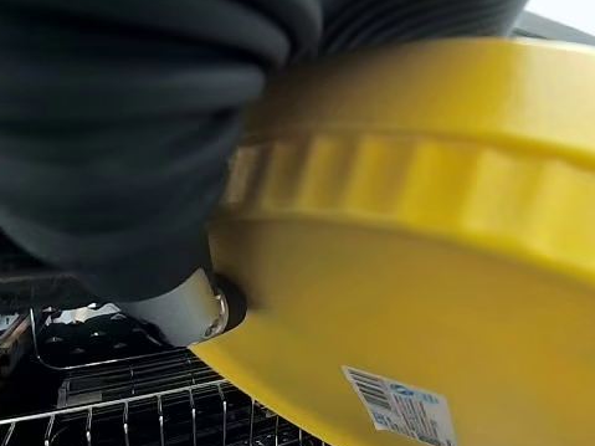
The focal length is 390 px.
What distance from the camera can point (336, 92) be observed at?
7.6 centimetres

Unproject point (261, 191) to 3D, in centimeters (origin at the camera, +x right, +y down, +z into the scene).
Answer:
(-0.7, -0.6, 7.8)

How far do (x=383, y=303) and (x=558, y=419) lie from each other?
0.057m

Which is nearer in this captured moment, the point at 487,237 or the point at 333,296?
the point at 487,237

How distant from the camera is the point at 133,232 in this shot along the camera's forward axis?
64 mm

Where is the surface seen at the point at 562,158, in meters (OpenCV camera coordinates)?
(0.039, -0.009, 0.058)

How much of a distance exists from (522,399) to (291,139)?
87mm

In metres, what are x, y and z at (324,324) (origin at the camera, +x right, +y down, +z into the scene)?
(0.008, 0.030, 0.113)

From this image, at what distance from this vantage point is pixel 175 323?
0.093 metres

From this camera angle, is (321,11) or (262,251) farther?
(262,251)

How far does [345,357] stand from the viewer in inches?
4.90

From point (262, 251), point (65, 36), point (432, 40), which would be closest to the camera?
point (65, 36)

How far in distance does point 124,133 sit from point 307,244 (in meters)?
0.046

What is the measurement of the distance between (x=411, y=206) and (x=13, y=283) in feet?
0.339

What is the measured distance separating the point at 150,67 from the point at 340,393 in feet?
0.459

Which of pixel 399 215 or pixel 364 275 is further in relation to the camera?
pixel 364 275

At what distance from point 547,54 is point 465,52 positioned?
0.012 meters

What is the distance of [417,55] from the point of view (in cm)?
7.2

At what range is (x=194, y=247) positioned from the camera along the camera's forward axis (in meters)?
0.079

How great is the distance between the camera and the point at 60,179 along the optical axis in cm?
5.5

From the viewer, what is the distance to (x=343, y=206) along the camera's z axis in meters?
0.068

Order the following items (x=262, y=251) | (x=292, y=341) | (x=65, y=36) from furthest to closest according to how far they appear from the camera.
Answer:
(x=292, y=341) → (x=262, y=251) → (x=65, y=36)

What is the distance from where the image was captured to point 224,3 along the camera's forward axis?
0.051 meters
